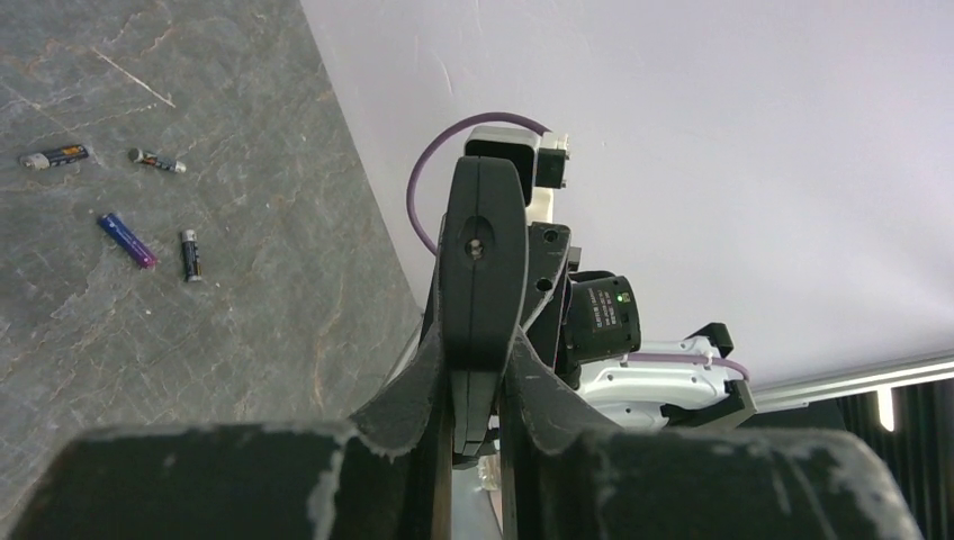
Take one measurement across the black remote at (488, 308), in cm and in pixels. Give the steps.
Real span ≈ 1.5 cm
Opposite edges: (439, 302), (521, 313)
Span in pixels = √((521 - 439)² + (313 - 302)²) = 83 px
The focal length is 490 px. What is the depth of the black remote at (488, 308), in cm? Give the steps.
Depth = focal length · real span / span in pixels = 490 · 1.5 / 83 = 8.9 cm
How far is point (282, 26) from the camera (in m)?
0.630
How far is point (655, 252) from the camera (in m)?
0.788
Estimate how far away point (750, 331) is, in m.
0.812
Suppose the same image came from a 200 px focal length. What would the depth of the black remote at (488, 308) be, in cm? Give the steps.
Depth = focal length · real span / span in pixels = 200 · 1.5 / 83 = 3.6 cm
